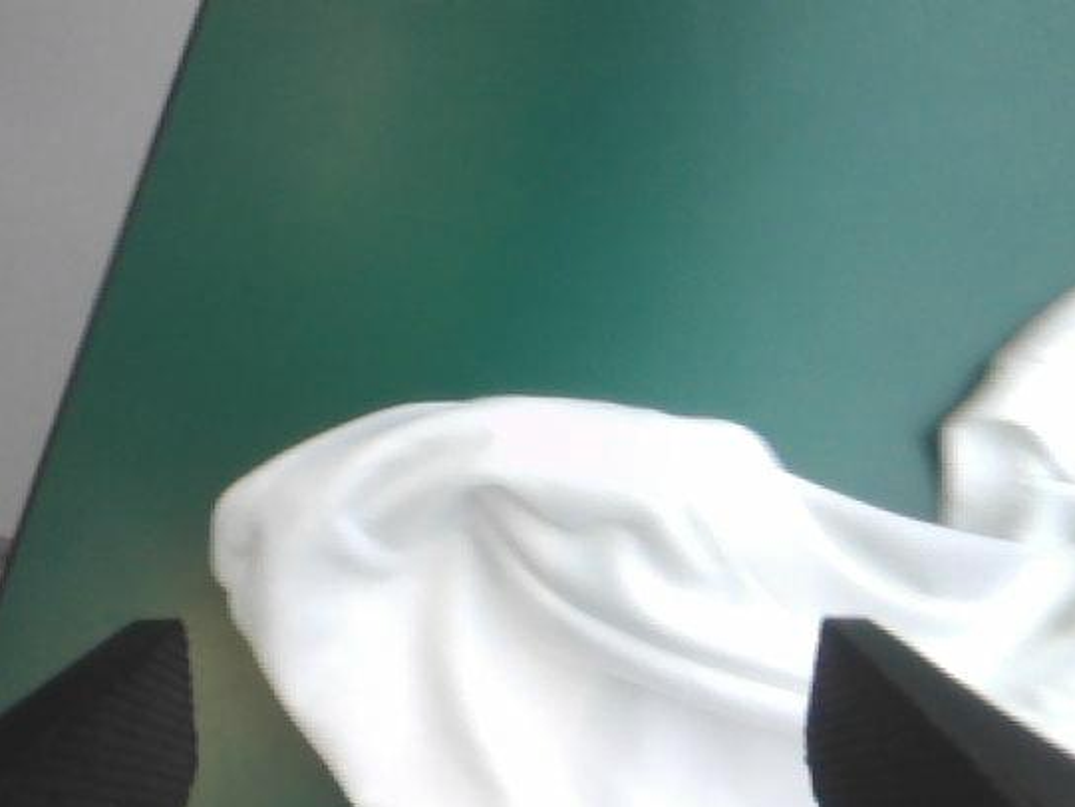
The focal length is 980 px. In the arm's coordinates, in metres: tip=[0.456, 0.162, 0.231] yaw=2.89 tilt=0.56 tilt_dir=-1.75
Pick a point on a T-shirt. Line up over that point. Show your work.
T-shirt: at (545, 639)
Where the gripper would land: (537, 650)
Offset right in the image ≈ 0.002 m
Offset up in the image ≈ 0.004 m
Image right, in the arm's axes = (cos(yaw), sin(yaw)) = (cos(2.89), sin(2.89)) = (-0.969, 0.249)
Image up, in the arm's axes = (-sin(yaw), cos(yaw)) = (-0.249, -0.969)
Move = offset right × image right + offset up × image up = 0.002 × (-0.969, 0.249) + 0.004 × (-0.249, -0.969) = (-0.003, -0.003) m
Target = tip + move = (0.456, 0.162) + (-0.003, -0.003) = (0.453, 0.159) m
Distance to move = √((-0.003)² + (-0.003)²) = 0.004 m
Lined up already (within 0.02 m)? 0.004 < 0.02, so yes
